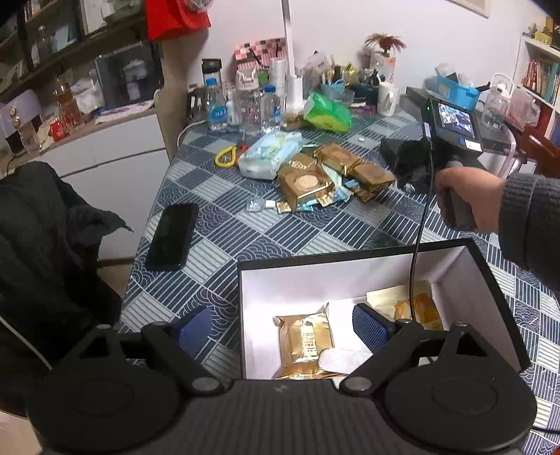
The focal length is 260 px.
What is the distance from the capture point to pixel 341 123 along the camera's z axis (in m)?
0.666

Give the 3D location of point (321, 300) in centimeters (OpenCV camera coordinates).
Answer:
(5.4, 7.4, 34.4)

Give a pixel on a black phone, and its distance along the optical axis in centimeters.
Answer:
[171, 236], 44.0 centimeters

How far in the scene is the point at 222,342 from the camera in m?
0.329

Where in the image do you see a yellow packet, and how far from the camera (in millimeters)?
(416,308), 292 millimeters

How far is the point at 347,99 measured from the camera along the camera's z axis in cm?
81.9

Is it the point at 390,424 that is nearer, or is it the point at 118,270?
the point at 390,424

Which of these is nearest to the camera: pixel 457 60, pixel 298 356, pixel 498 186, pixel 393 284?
pixel 498 186

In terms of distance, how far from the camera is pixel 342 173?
1.758 feet

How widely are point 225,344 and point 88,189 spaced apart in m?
0.972

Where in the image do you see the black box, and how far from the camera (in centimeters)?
[353, 255], 28.6 centimeters

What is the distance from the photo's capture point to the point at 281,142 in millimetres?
545

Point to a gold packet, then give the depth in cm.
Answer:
(306, 337), 29.3 cm

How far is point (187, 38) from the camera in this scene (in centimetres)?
77.7

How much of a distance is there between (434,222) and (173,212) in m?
0.525

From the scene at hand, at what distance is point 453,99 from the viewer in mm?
808

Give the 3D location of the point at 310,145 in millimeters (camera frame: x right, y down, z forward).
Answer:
(77, -259, 638)

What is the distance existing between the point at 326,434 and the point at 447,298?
396mm

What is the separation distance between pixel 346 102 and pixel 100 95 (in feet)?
3.265

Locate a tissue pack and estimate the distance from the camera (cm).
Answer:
(271,156), 51.2 cm

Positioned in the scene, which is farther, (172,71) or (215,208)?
(172,71)

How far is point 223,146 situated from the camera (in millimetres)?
671
